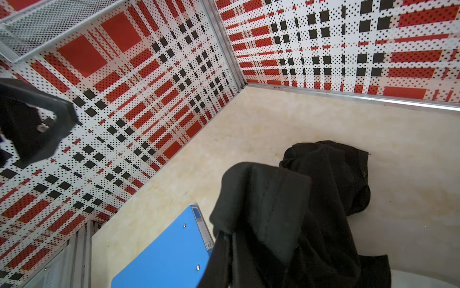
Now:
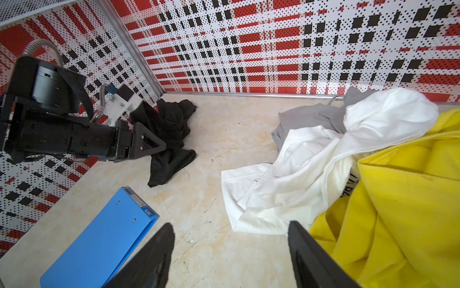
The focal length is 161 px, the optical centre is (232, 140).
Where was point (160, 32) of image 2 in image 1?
[255, 7]
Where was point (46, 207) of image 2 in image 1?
[132, 190]
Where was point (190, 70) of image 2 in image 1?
[285, 57]
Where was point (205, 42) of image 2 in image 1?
[320, 14]
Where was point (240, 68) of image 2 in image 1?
[378, 55]
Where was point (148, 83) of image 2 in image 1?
[230, 72]
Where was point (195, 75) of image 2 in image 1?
[291, 65]
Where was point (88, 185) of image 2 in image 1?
[163, 183]
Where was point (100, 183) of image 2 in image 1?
[172, 186]
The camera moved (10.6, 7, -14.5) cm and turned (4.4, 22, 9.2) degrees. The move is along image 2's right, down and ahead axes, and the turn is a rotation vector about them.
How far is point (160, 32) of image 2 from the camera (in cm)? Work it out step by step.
Match in image 1: (255, 7)
Lens distortion: small, but non-square pixels can throw off triangulation
Depth by eye: about 61.6 cm
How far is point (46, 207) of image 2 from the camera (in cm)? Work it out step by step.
Match in image 1: (132, 190)
Lens distortion: small
Corrected for the turn = (132, 190) rotated by (-4.4, -22, -9.2) degrees = (22, 259)
Parallax in y = 259 - 207 = 52 px
Pixels from centre = 259 - 140 = 119 px
Depth = (focal length * move down - pixels from centre * move ahead) / parallax = (161 * 7 - 119 * (-14.5)) / 52 = (1127 - (-1725.5)) / 52 = 2852.5 / 52 = 54.9 cm
